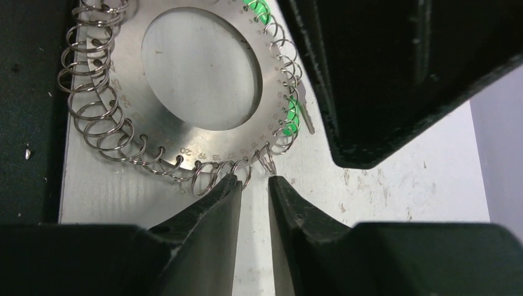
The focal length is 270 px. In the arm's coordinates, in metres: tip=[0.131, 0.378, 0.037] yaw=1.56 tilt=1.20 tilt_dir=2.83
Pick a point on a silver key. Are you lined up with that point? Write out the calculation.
Silver key: pixel (300, 89)
Going straight down, the gripper lands at: (221, 184)
Offset right in the image ≈ 0.077 m
Offset up in the image ≈ 0.090 m
Image right, in the arm's axes = (cos(yaw), sin(yaw)) = (cos(1.56), sin(1.56)) = (0.011, 1.000)
Image up, in the arm's axes = (-sin(yaw), cos(yaw)) = (-1.000, 0.011)
Move = offset right × image right + offset up × image up = 0.077 × (0.011, 1.000) + 0.090 × (-1.000, 0.011) = (-0.089, 0.078) m
Target = tip + move = (0.131, 0.378) + (-0.089, 0.078) = (0.042, 0.456) m
Length of the move = √((-0.089)² + 0.078²) = 0.118 m
Lined up (within 0.02 m)? 0.118 ≥ 0.02, so no
